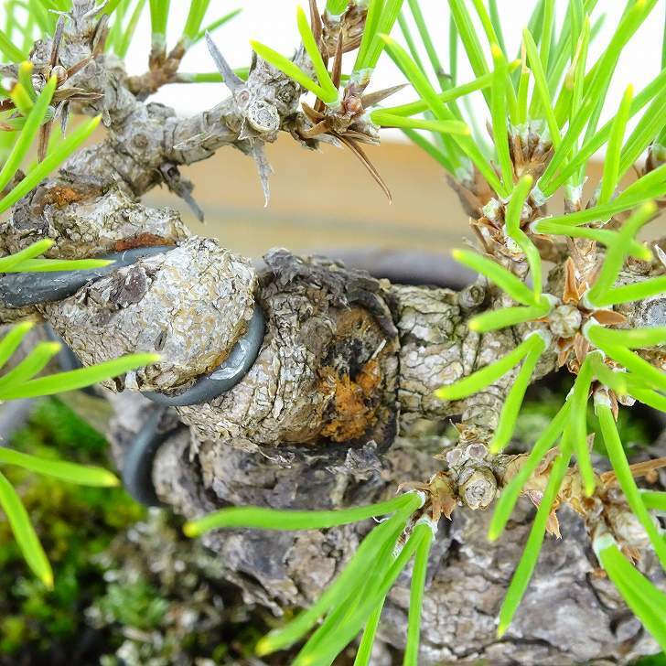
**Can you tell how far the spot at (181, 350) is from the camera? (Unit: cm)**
12.7 centimeters.

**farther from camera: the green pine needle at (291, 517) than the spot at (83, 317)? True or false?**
False.

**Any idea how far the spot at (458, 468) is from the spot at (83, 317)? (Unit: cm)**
5.1 centimeters.

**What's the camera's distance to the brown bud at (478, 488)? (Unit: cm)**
12.7 centimeters.

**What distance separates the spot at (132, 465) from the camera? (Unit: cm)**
17.6 centimeters.

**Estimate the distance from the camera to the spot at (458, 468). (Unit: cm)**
13.0 centimeters.

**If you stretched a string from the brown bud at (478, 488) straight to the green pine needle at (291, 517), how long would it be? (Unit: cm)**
3.0 centimeters.

